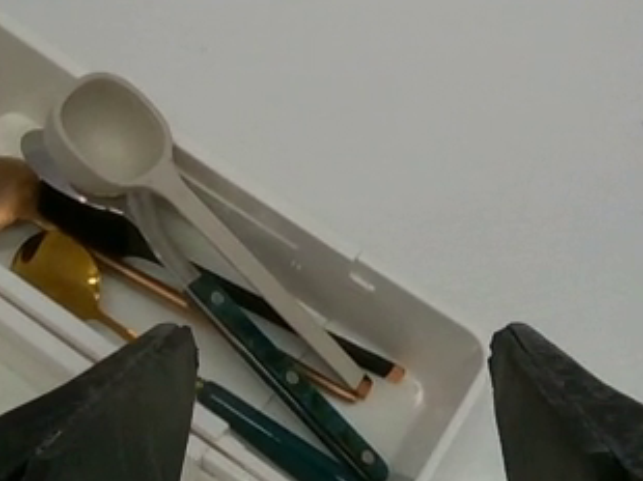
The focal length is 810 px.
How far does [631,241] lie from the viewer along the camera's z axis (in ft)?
1.391

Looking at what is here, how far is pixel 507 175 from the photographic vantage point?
1.425 ft

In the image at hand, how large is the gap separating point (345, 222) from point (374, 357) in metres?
0.079

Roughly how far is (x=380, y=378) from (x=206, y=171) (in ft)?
0.391

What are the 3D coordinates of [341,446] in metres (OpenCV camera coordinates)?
(0.009, 0.085, 0.335)

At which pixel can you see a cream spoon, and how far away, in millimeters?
(104, 129), 324 millimeters

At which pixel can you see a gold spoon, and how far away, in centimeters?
(61, 276), 34.9 centimeters

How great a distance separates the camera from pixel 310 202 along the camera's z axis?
1.341ft

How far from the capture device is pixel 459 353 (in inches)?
13.03

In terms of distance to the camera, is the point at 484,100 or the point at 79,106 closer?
the point at 79,106

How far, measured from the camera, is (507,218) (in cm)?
42.0

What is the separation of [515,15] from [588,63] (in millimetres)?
54

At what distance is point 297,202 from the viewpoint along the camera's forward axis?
1.337ft

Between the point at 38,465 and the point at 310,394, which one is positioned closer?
the point at 38,465

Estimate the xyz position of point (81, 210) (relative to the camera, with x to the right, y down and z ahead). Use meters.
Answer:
(-0.099, -0.012, 0.345)

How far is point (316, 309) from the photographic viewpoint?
0.367 meters

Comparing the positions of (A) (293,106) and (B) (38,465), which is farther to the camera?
(A) (293,106)

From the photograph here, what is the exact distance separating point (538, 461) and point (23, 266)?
29.2 cm

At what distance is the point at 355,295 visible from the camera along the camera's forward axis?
0.345 meters
